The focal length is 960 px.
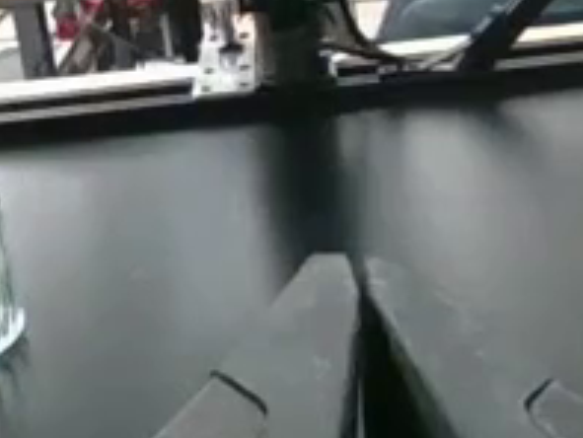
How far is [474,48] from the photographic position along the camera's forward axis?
2.486 ft

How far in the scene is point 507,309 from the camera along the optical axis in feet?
1.520

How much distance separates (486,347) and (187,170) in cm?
59.1

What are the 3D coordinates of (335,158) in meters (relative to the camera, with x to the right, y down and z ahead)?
(0.030, -0.042, 0.658)

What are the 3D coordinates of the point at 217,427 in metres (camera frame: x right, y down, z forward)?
(-0.005, 0.014, 0.067)

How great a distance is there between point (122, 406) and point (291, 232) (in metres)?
0.175

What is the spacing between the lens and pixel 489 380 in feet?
0.247

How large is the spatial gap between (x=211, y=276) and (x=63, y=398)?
0.118 metres

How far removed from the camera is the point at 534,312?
0.458m

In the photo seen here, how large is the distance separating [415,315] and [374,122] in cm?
63.0

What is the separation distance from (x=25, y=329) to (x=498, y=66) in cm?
44.1

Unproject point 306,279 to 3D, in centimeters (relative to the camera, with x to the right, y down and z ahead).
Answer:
(0.1, 0.6, 9.6)

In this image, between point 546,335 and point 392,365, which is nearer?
point 392,365

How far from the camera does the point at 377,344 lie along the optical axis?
8.8cm

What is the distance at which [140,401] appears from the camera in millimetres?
422

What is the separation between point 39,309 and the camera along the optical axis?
509mm

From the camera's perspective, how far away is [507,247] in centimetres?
51.8

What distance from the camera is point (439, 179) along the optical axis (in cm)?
60.8

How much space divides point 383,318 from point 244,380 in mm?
19

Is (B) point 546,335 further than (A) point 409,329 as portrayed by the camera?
Yes
